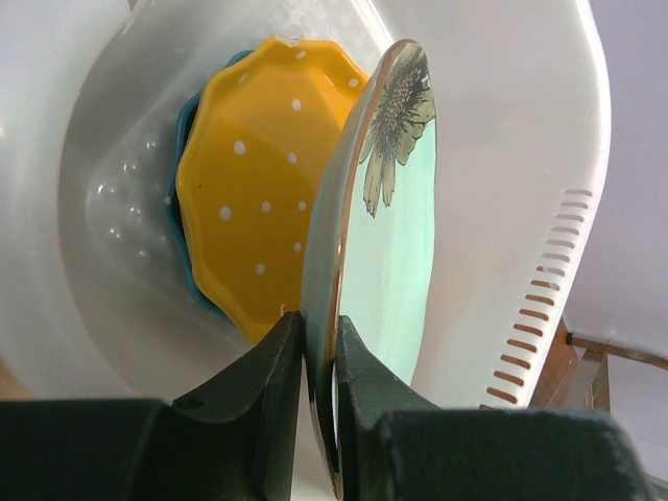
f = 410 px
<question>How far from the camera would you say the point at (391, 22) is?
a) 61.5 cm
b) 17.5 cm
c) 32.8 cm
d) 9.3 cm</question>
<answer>c</answer>
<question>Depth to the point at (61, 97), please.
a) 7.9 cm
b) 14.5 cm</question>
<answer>a</answer>
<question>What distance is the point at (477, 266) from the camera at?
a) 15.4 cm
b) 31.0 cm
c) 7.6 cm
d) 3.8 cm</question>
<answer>b</answer>
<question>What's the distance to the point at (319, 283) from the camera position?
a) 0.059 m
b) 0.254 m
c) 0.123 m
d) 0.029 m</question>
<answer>c</answer>
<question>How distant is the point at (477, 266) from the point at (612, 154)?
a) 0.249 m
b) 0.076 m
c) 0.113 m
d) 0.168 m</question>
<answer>a</answer>
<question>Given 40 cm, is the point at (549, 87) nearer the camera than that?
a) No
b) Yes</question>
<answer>b</answer>
